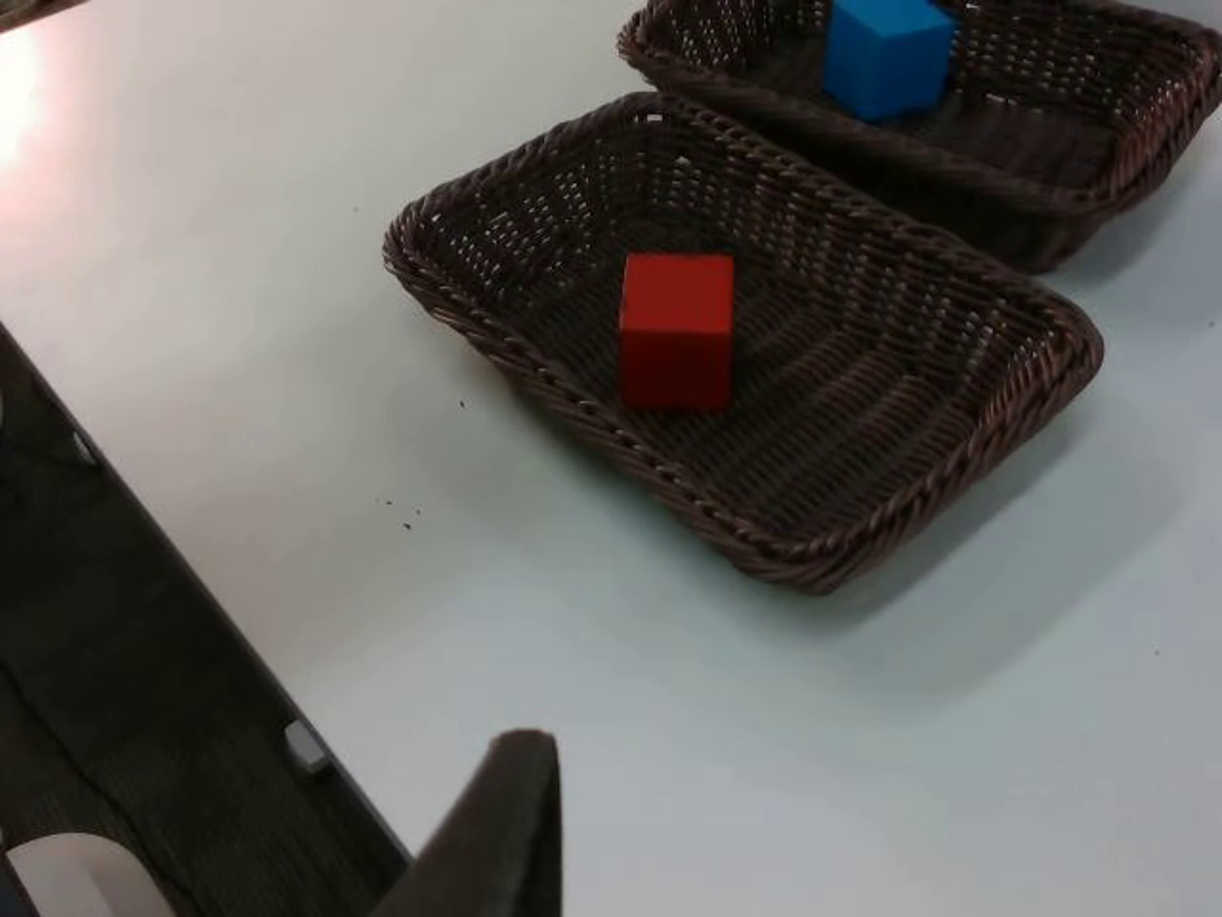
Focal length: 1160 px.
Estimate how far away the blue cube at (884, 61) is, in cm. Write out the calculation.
Real span ≈ 6.7 cm
Opposite edges: (825, 61), (948, 61)
Apparent span = 948 − 825 = 123 px
Depth = focal length × real span / apparent span = 1160 × 6.7 / 123 = 63.2 cm
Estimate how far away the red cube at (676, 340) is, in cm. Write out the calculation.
Real span ≈ 6.8 cm
Opposite edges: (676, 255), (676, 407)
Apparent span = 407 − 255 = 152 px
Depth = focal length × real span / apparent span = 1160 × 6.8 / 152 = 51.9 cm
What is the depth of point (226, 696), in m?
1.361
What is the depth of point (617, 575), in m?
0.485
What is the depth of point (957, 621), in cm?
46.3
